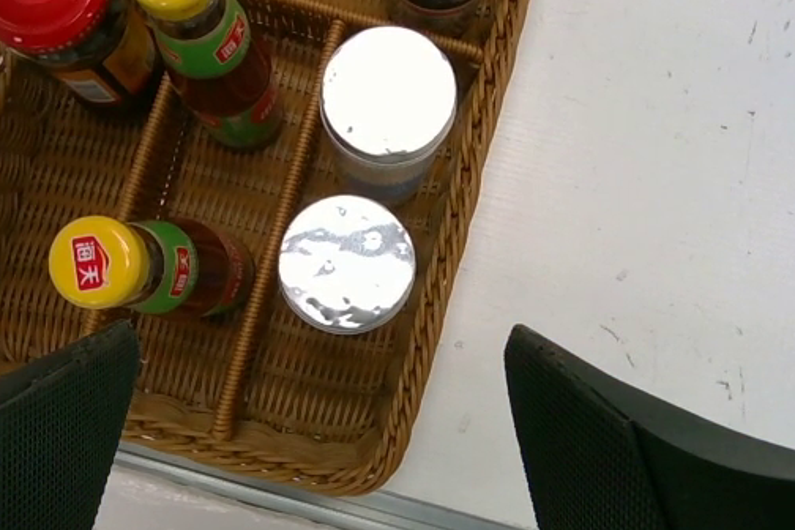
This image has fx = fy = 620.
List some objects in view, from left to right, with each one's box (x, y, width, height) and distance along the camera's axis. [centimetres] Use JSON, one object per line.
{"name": "yellow capped bottle", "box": [49, 216, 205, 99], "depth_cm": 26.6}
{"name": "silver lid jar", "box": [279, 196, 137, 138], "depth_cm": 25.4}
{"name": "silver lid jar", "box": [320, 27, 137, 178], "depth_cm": 25.8}

